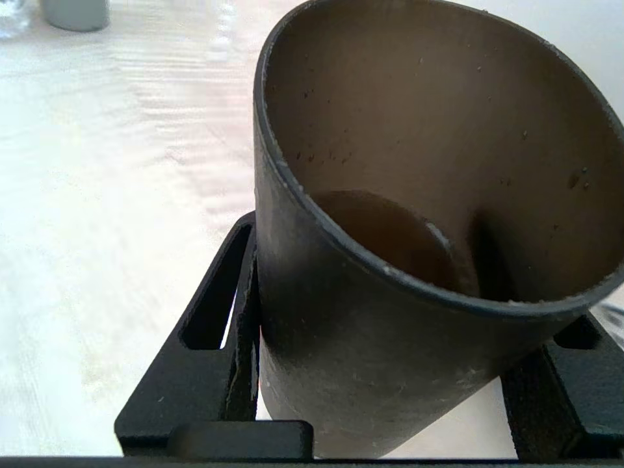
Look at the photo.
The z-distance from the camera to the surface at column 553, row 389 is 6.7 centimeters.
The camera is separated from the surface at column 502, row 428 by 26.8 centimeters.
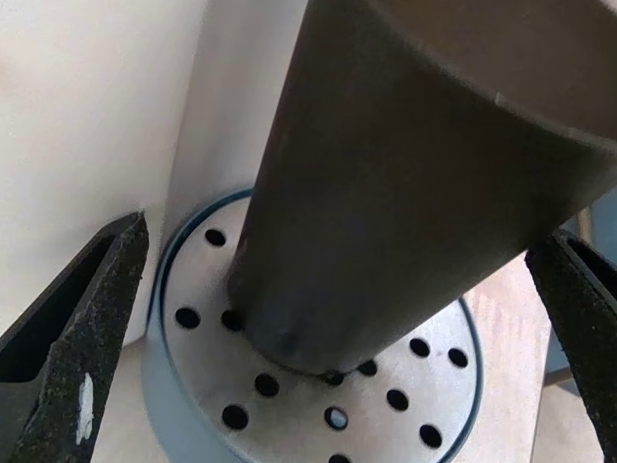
The z-distance from the camera to the surface at column 31, row 93 is 8.5 centimeters.
The camera is separated from the surface at column 381, row 276 by 11.4 centimeters.
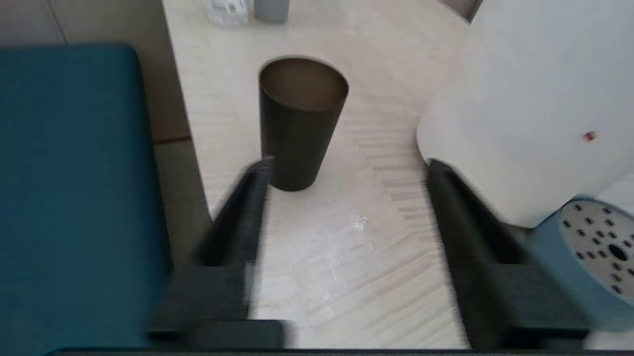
The z-distance from the camera to the matte black cup at column 299, row 121 is 25.9 centimeters.
The camera is separated from the surface at column 345, row 208 by 34.2 centimeters.
